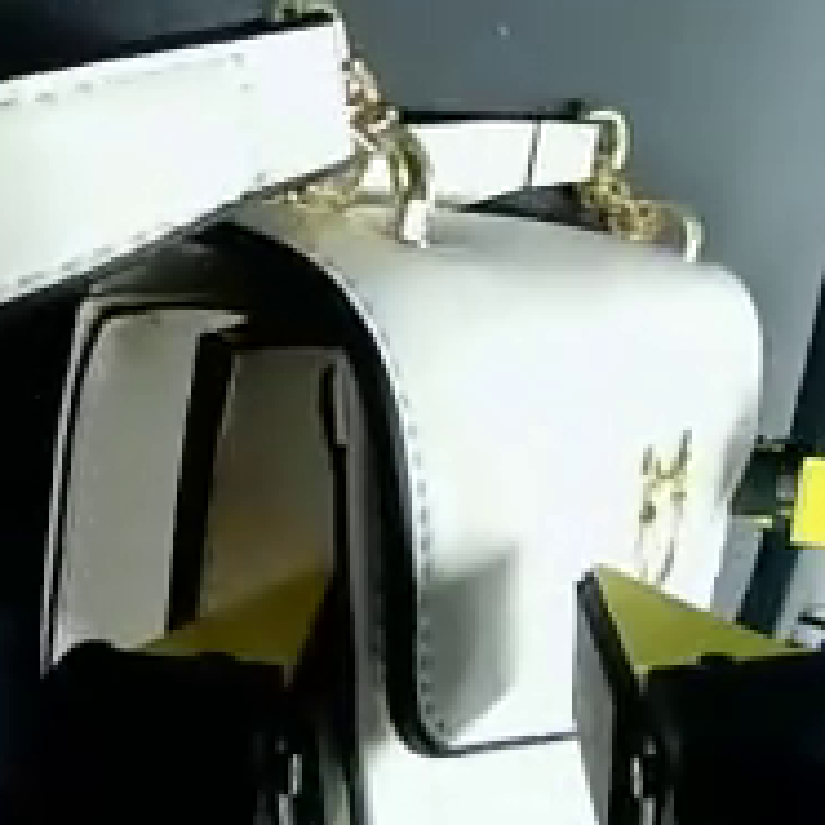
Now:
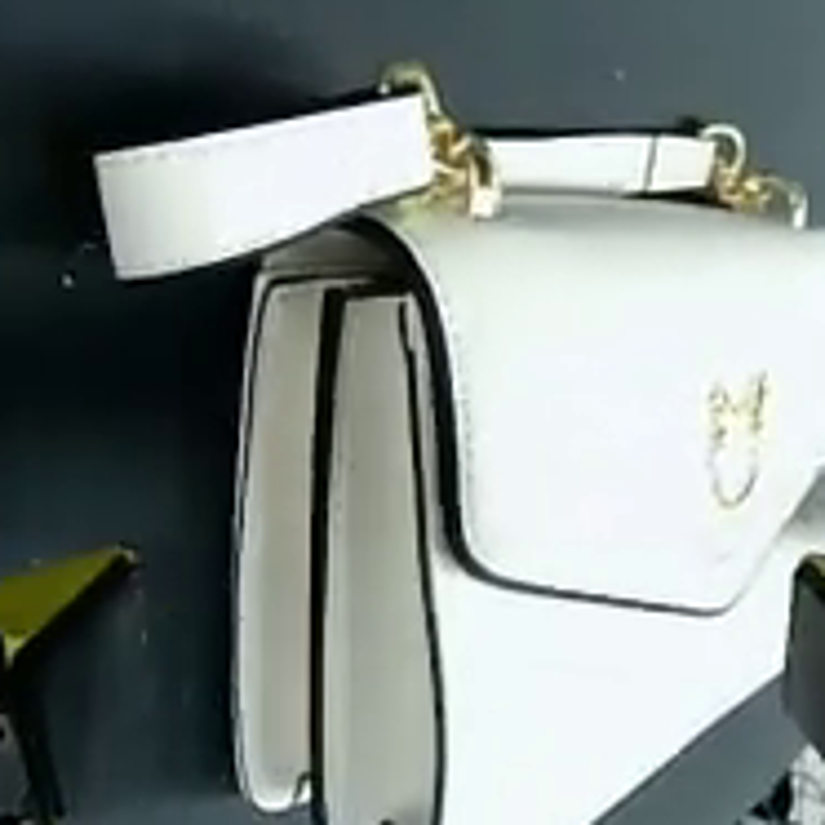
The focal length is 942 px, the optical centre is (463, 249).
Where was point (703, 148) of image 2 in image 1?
[584, 136]
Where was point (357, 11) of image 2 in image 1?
out of view
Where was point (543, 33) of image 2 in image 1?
out of view
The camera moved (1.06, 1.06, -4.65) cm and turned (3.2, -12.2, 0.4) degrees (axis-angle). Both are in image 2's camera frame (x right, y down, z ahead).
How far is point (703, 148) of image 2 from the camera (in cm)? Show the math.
In image 1: (584, 136)
Lens distortion: small
With the camera's turn undone = (584, 136) rotated by (-3.2, 12.2, -0.4) degrees = (795, 183)
Disparity in x = 795 − 703 = 92 px
Pixels from centre = 795 − 463 = 332 px
Depth = (focal length × move right − pixels from centre × move ahead) / disparity = (942 × 1.06 − 332 × (-4.65)) / 92 = (998.52 − (-1543.8)) / 92 = 2542.32 / 92 = 27.6 cm
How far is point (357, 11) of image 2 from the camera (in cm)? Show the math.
In image 1: out of view, so can't triangulate
Depth by eye ≈ 18.3 cm
